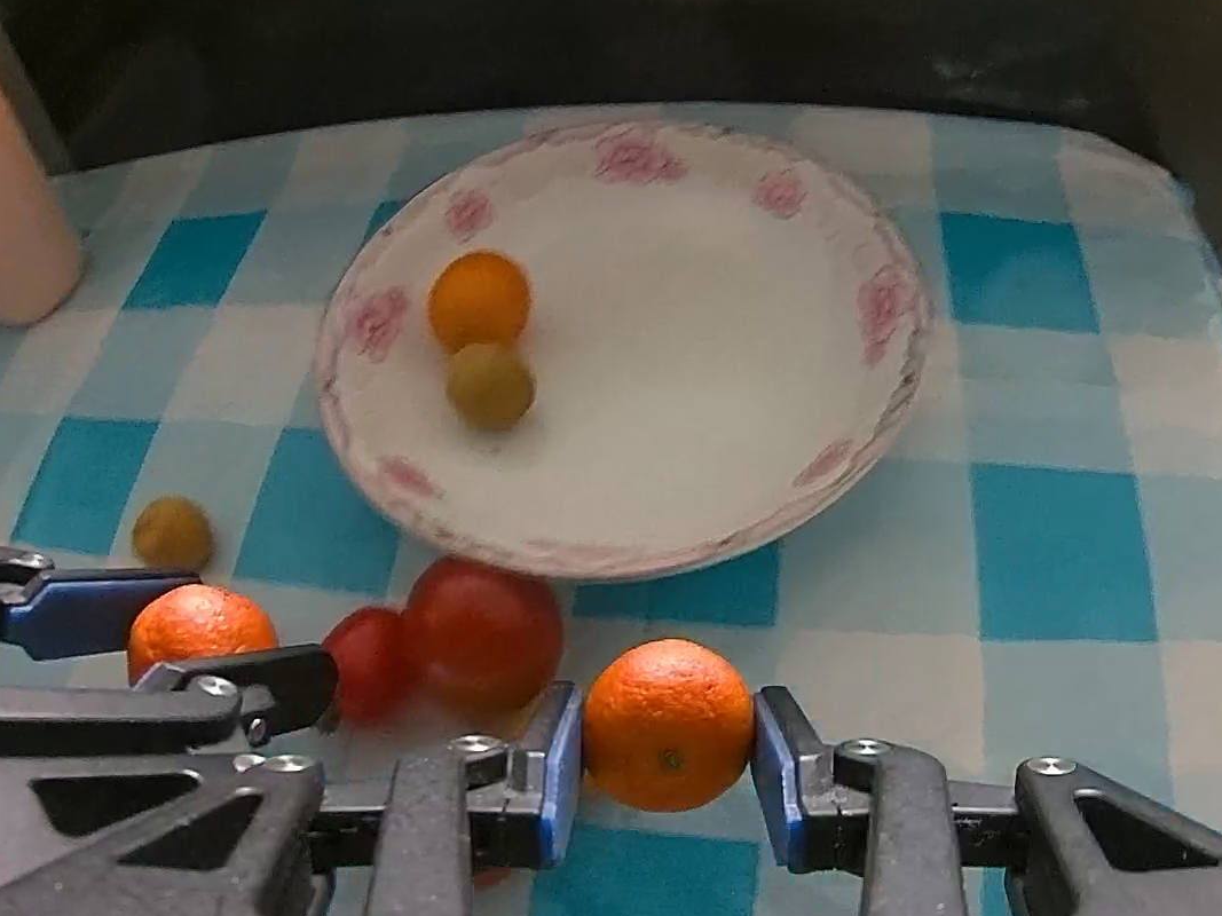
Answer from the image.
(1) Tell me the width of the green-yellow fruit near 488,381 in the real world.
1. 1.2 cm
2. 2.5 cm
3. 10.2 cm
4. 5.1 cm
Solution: 2
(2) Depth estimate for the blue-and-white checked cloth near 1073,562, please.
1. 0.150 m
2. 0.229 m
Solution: 2
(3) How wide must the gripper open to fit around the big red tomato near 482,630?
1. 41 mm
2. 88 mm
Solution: 1
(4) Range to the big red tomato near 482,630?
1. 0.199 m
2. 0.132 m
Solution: 1
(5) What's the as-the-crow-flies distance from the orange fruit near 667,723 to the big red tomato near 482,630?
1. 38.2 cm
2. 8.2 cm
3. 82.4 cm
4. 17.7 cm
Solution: 2
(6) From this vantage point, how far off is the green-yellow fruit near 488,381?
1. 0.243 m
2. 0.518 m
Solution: 1
